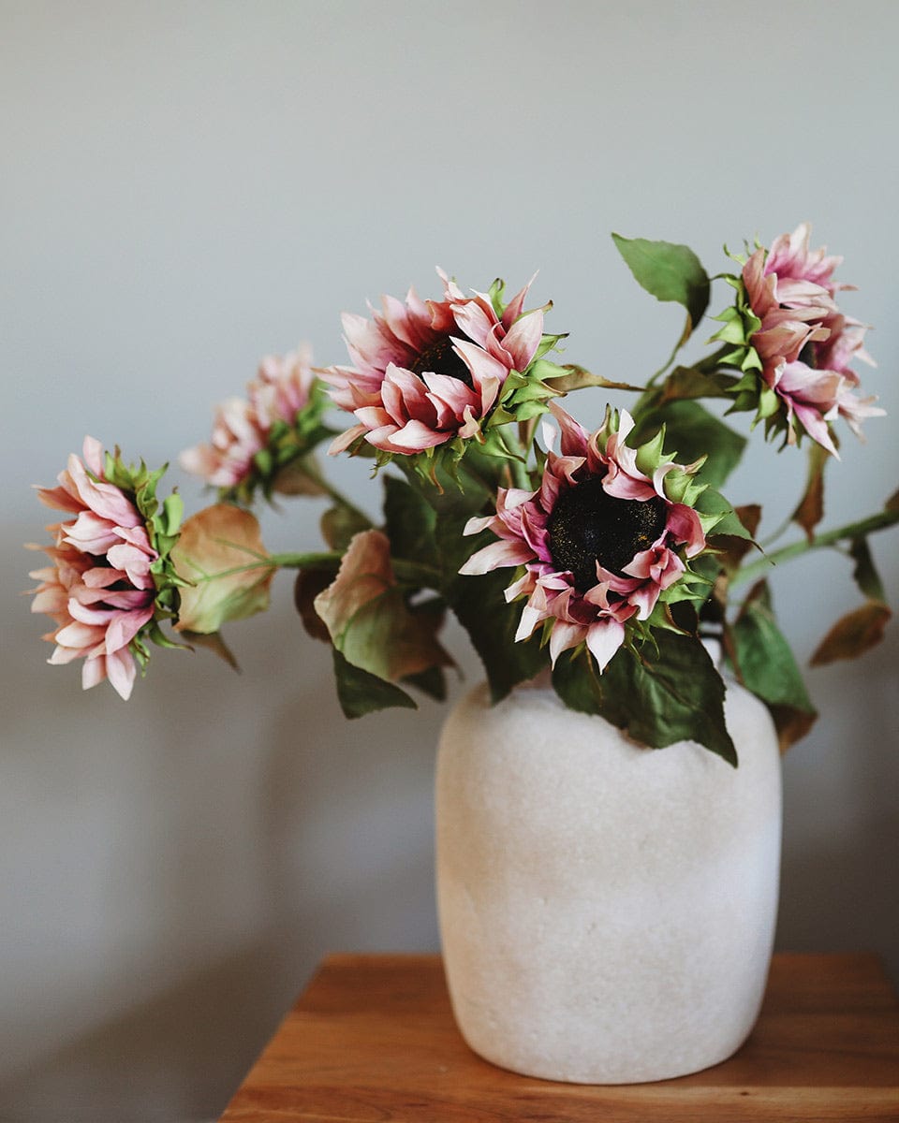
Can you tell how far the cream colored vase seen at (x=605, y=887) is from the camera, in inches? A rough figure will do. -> 34 inches.
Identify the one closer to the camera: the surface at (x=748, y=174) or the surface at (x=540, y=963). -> The surface at (x=540, y=963).
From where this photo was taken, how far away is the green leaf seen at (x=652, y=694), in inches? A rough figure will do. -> 34 inches.
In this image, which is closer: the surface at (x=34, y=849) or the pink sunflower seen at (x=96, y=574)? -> The pink sunflower seen at (x=96, y=574).
